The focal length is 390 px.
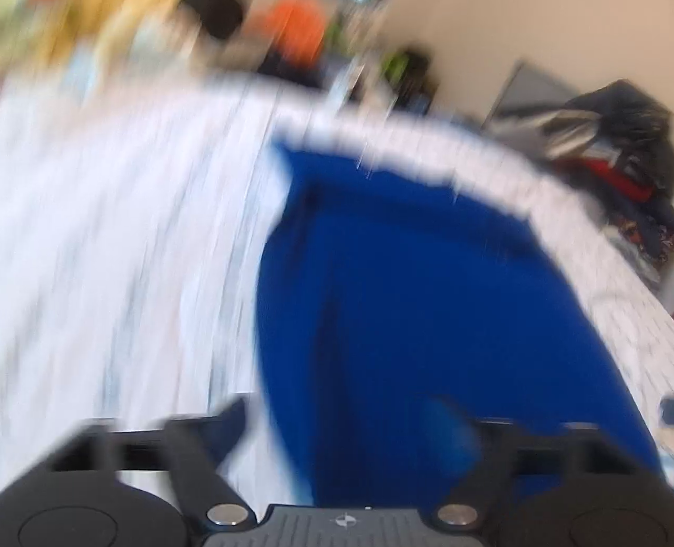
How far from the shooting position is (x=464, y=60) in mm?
2459

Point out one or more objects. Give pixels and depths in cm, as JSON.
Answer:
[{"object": "bright blue cloth garment", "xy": [418, 294], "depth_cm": 35.9}]

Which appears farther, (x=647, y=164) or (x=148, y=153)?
(x=647, y=164)

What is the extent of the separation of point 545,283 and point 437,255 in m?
0.180

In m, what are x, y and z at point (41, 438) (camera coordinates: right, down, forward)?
(-0.159, 0.083, 0.150)

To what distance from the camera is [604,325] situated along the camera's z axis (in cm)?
46.7

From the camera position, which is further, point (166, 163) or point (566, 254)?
point (566, 254)

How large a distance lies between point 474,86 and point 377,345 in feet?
8.999

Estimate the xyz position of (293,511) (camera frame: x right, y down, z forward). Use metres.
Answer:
(-0.008, 0.041, 0.058)

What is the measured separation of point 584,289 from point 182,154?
0.613m

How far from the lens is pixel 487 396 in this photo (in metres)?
0.287

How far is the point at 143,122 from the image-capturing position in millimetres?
471

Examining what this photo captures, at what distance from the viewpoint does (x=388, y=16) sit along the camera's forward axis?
7.648 ft

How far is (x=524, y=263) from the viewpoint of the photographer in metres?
0.501

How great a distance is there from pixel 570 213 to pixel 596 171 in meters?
0.961

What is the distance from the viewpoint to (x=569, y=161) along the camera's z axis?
159.2 centimetres

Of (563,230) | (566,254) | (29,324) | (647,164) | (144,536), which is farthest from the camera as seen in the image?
(647,164)

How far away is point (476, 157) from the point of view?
90.1 centimetres
